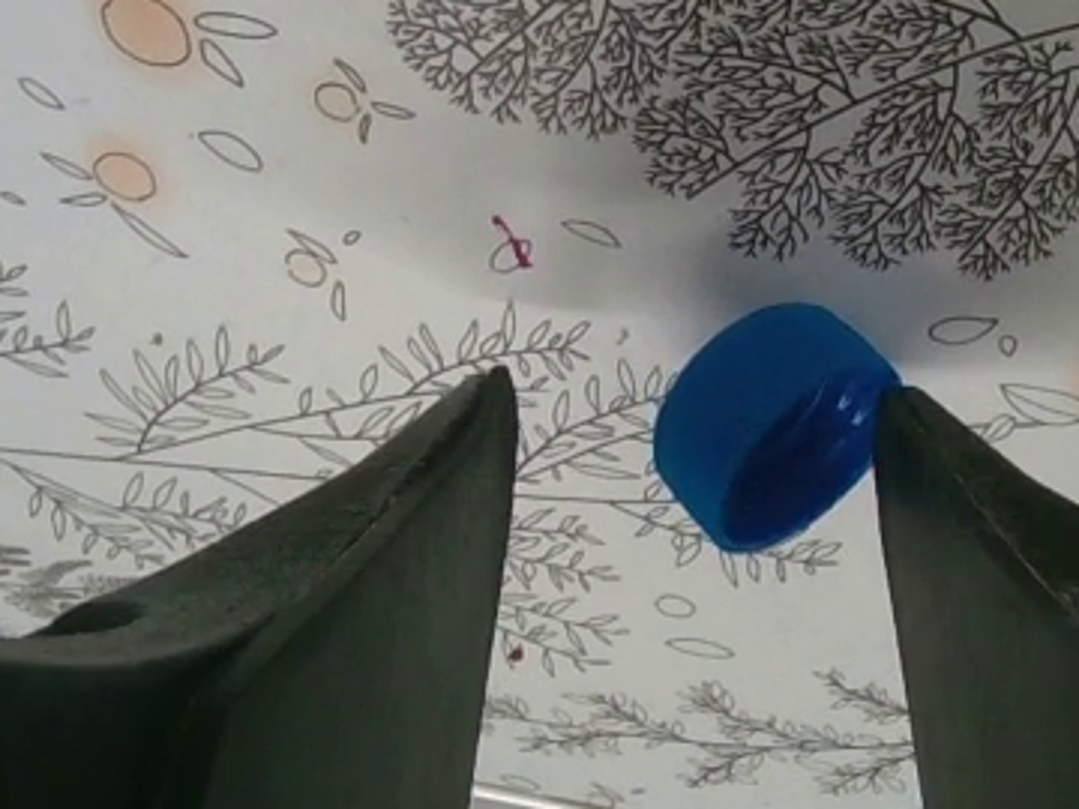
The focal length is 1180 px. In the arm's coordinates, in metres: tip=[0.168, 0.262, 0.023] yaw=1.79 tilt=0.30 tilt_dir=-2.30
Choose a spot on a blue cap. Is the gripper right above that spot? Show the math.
Blue cap: at (777, 420)
Where the gripper would land: (693, 404)
Offset right in the image ≈ 0.011 m
Offset up in the image ≈ 0.000 m
Image right, in the arm's axes = (cos(yaw), sin(yaw)) = (cos(1.79), sin(1.79)) = (-0.217, 0.976)
Image up, in the arm's axes = (-sin(yaw), cos(yaw)) = (-0.976, -0.217)
Move = offset right · image right + offset up · image up = 0.011 · (-0.217, 0.976) + 0.000 · (-0.976, -0.217) = (-0.002, 0.011) m
New position = tip + move = (0.168, 0.262) + (-0.002, 0.011) = (0.166, 0.273) m
Distance to move = √((-0.002)² + 0.011²) = 0.011 m
Lined up (within 0.02 m)? 0.011 < 0.02, so yes
